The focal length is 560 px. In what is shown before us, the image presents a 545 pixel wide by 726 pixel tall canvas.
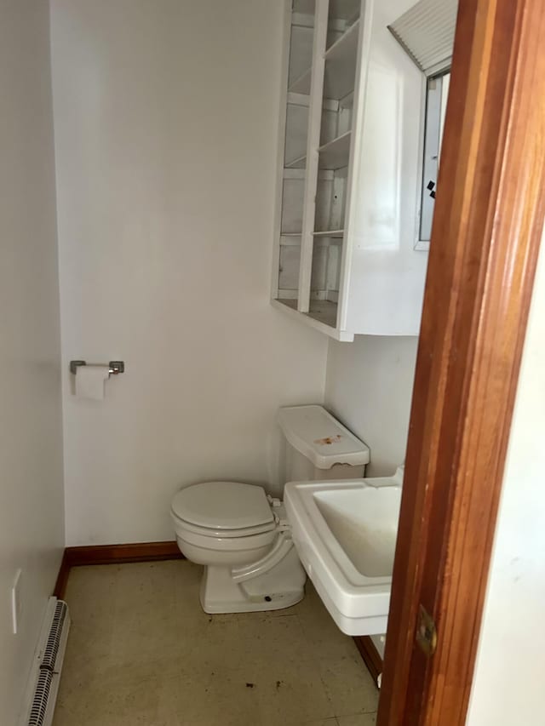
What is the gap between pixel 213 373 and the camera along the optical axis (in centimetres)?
243

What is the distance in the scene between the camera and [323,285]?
2.24 metres

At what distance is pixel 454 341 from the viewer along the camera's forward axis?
0.63 m

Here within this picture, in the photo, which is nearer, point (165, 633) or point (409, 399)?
point (409, 399)

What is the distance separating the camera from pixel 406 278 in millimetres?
1519

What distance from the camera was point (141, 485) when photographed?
2465mm

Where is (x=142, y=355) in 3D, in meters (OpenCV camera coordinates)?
(-0.54, -0.03, 2.34)

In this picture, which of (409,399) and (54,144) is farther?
(54,144)

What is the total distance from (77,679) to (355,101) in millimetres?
1963

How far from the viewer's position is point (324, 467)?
197 cm

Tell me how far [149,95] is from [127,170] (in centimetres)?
29

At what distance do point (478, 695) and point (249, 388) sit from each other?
1822mm

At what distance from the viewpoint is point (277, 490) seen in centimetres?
260

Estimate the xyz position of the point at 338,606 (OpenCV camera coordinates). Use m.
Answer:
(0.14, 0.51, 1.16)

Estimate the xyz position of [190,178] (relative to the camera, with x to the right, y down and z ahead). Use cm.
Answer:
(-33, -74, 223)

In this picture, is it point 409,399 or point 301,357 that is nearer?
point 409,399

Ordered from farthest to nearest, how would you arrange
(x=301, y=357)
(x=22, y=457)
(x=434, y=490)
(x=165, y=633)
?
1. (x=301, y=357)
2. (x=165, y=633)
3. (x=22, y=457)
4. (x=434, y=490)

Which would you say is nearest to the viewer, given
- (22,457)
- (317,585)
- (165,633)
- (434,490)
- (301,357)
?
(434,490)

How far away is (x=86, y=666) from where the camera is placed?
1.90 metres

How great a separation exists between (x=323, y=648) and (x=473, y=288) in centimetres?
184

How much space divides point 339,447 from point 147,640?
993mm

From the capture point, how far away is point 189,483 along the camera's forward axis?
2516mm

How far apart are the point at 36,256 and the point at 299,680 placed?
167 centimetres
